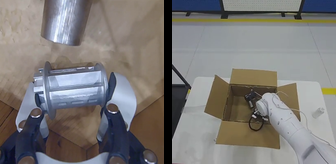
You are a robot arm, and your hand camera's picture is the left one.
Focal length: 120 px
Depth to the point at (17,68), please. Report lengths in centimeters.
Approximately 14.7 cm.
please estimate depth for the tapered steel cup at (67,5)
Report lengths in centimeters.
It's 8.9 cm away.
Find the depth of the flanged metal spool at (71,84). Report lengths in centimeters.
Looks like 10.4 cm.
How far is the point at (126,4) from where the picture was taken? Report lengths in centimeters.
Depth: 11.5 cm.
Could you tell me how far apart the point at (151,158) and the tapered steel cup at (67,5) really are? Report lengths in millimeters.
roughly 114 mm
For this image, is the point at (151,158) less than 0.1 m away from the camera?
Yes.
